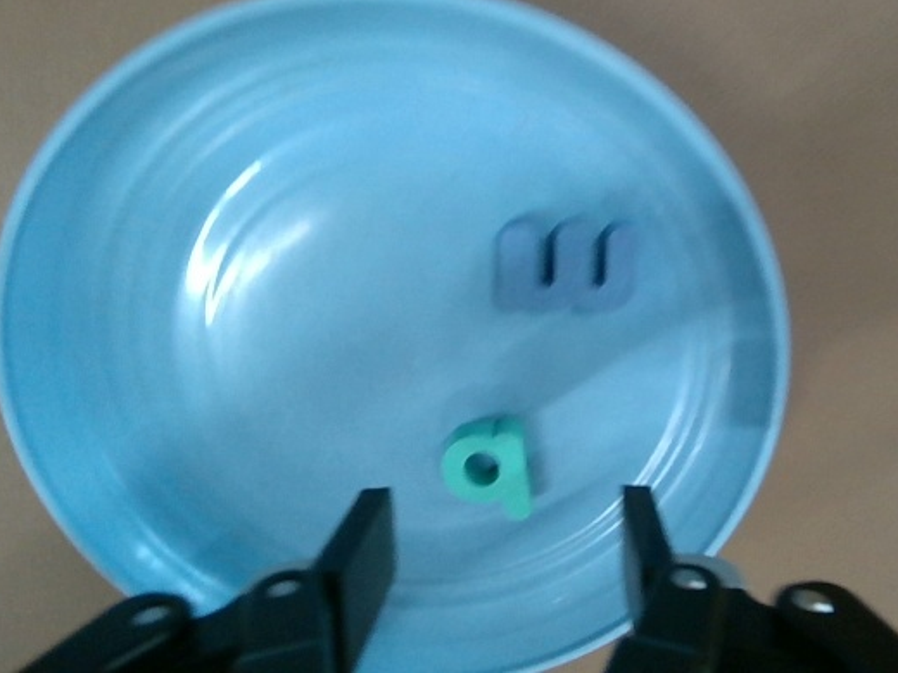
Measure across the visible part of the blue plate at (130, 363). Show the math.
Physical size ≈ 19.4 cm
Edge pixels: (16, 195), (772, 450)
Apparent size = √((772 − 16)² + (450 − 195)²) = 798 px
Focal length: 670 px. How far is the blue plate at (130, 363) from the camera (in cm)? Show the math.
Depth = focal length × physical size / apparent size = 670 × 19.4 / 798 = 16.3 cm
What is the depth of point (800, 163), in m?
0.182
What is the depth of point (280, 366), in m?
0.186
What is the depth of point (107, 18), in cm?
16.1
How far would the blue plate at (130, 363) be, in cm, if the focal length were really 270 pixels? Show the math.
Depth = focal length × physical size / apparent size = 270 × 19.4 / 798 = 6.6 cm
